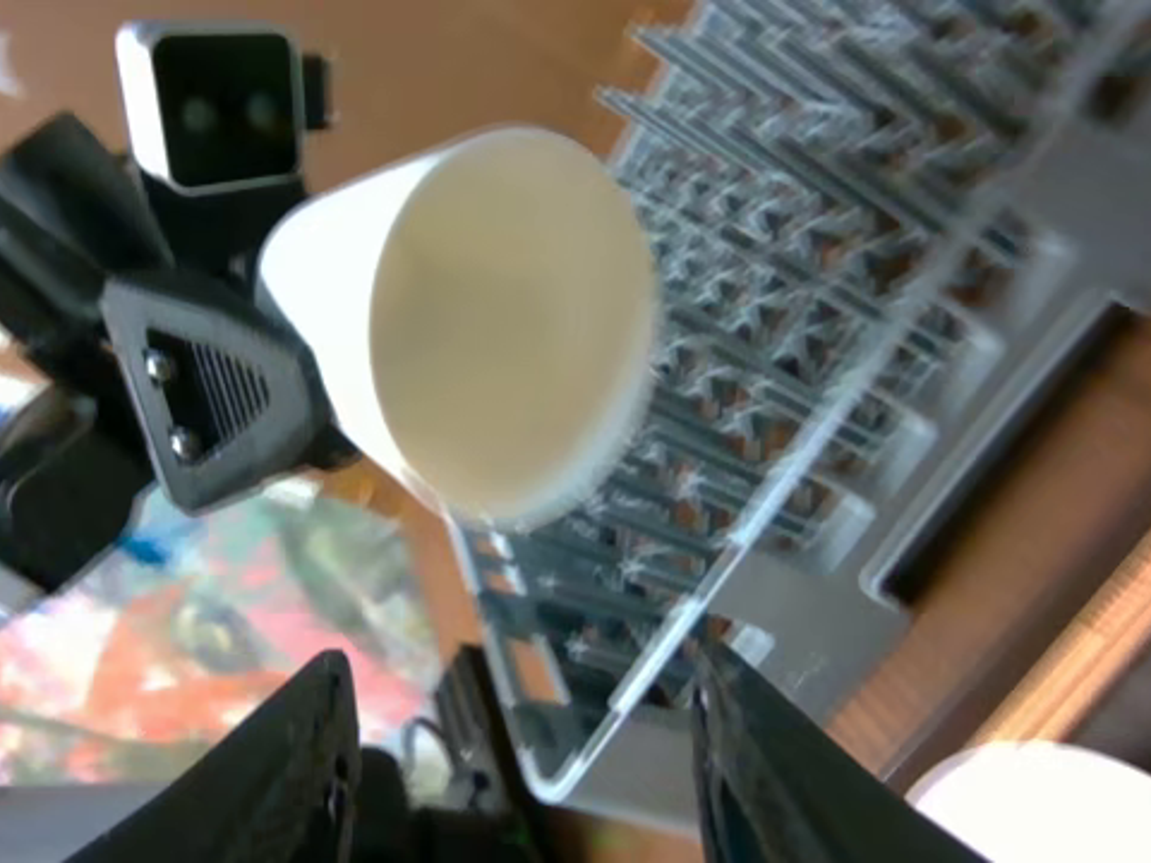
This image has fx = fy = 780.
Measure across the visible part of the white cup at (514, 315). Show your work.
Physical size ≈ 7.2 cm
Opposite edges: (337, 409), (647, 246)
Size in pixels = √((647 − 337)² + (409 − 246)²) = 350 px
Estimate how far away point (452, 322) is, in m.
0.14
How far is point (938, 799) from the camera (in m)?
0.26
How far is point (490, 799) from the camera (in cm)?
53.3
